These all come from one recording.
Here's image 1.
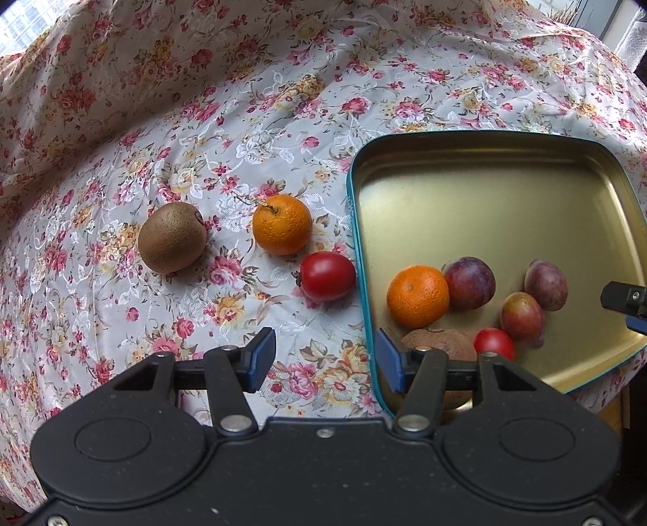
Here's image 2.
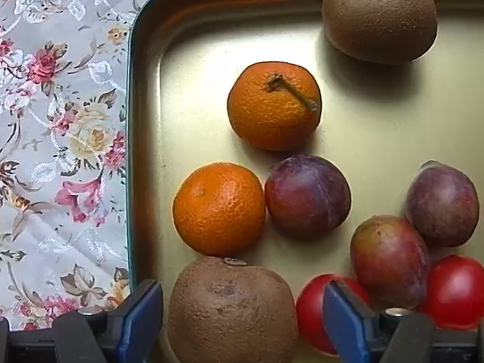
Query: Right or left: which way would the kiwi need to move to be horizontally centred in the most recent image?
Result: left
